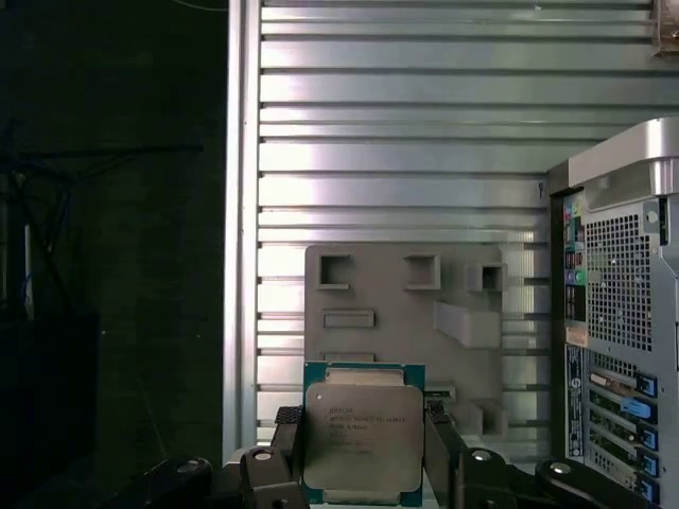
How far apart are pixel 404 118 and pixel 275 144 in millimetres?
151

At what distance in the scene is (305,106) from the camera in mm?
482

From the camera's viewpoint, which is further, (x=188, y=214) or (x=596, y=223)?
(x=188, y=214)

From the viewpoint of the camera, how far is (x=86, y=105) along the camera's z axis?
1.337m

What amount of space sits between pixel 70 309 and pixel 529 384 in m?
1.339

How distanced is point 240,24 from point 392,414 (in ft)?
1.584

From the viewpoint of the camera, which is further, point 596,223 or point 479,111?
point 479,111

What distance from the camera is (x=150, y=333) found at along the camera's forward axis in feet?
4.307

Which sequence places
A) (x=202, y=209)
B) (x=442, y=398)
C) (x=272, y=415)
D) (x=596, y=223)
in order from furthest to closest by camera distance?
1. (x=202, y=209)
2. (x=272, y=415)
3. (x=442, y=398)
4. (x=596, y=223)

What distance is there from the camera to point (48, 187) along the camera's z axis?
1.274 meters

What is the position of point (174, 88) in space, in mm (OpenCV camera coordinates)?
(-520, -545, 1336)

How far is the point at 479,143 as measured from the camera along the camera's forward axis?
1.571 ft

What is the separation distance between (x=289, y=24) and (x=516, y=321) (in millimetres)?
428

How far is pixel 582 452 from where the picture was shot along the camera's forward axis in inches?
17.69

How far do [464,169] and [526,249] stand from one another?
11.5 cm

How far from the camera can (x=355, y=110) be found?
481mm

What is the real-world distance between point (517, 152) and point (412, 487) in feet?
1.398

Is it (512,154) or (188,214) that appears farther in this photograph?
(188,214)

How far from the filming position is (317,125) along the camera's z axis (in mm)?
481

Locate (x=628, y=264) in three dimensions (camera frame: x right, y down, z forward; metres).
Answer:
(0.249, 0.005, 0.356)

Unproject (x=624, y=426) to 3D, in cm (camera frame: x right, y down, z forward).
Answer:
(25.6, 15.0, 37.1)

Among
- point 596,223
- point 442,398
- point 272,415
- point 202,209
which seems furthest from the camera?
point 202,209

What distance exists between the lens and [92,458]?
4.252ft
